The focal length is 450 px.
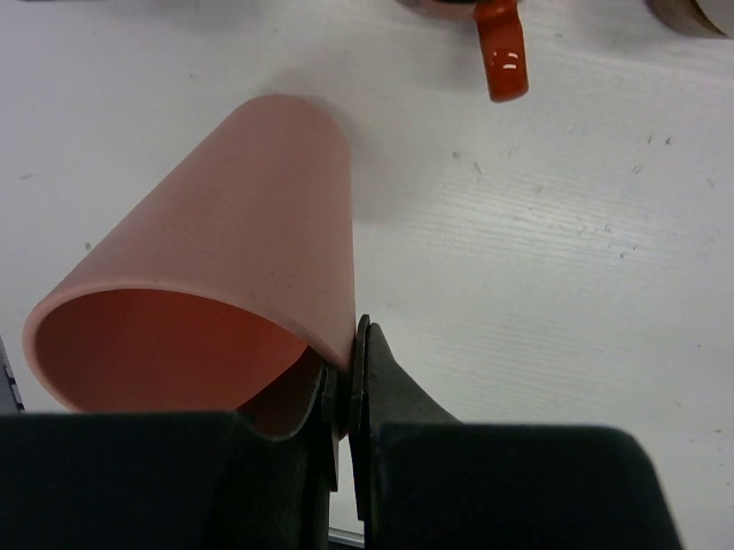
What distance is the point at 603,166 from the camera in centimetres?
21.0

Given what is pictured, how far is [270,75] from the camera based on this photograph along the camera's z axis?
20.9 centimetres

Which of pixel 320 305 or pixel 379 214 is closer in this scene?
pixel 320 305

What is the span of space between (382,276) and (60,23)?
0.200 metres

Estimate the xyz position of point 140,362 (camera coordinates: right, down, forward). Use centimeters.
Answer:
(-7.1, 2.5, 13.4)

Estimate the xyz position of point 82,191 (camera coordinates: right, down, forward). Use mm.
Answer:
(-167, -49, 253)

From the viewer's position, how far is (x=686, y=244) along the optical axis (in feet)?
0.731

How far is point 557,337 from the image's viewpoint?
0.259 meters

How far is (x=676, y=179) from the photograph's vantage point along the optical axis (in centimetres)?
20.8

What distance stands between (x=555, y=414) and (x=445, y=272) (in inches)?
4.98

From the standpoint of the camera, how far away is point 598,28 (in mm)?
183

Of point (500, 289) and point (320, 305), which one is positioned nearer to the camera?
point (320, 305)

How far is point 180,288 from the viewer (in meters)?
0.090

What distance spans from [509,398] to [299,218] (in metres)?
0.215

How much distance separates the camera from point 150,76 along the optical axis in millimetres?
216

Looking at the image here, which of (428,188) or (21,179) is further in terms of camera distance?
(21,179)
